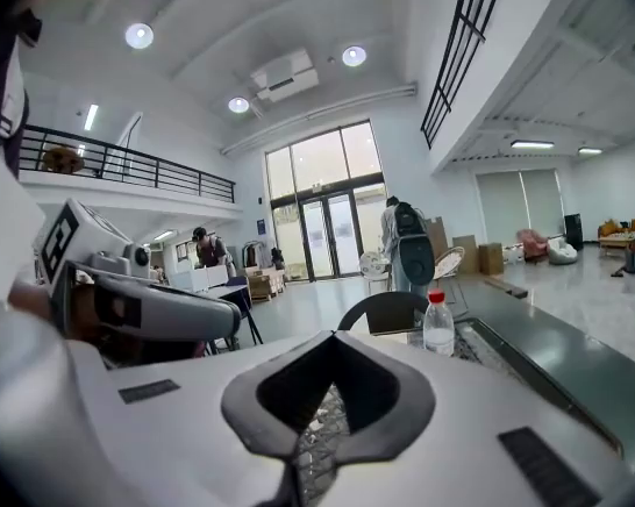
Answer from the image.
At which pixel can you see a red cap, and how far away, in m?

(436, 298), 0.29 metres

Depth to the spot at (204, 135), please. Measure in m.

3.97 metres.

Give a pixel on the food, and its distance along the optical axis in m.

Not visible.

